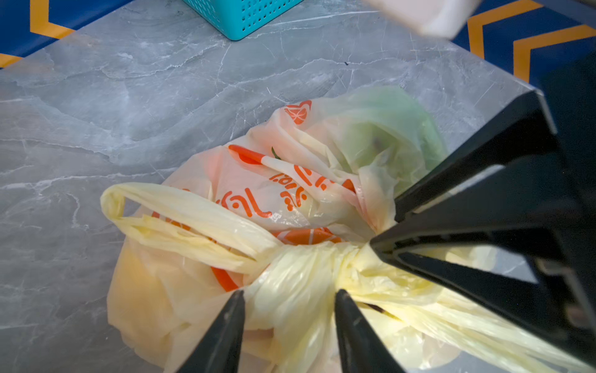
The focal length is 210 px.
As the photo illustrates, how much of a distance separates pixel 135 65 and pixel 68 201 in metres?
0.195

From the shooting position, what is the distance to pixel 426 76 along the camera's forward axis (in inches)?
12.47

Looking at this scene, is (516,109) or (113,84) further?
(113,84)

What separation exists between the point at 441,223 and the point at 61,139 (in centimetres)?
38.5

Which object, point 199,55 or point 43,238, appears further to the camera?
point 199,55

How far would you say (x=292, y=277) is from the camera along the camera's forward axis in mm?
97

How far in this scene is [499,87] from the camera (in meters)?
0.313

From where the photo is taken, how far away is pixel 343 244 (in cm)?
10.8

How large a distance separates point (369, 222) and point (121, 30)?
1.469 ft

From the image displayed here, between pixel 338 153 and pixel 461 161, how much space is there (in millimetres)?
76

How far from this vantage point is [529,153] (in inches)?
2.99

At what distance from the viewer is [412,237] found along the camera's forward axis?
0.085 meters

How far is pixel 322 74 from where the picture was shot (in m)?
0.309

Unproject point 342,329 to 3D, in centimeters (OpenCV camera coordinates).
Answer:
(2.2, 5.6, 8.6)

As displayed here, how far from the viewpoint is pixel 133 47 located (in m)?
0.316

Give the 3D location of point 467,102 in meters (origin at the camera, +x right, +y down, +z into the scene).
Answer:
(0.256, -0.108, 0.301)

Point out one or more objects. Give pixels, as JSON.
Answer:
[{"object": "knot", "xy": [322, 258]}]

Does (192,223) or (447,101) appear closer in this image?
(192,223)
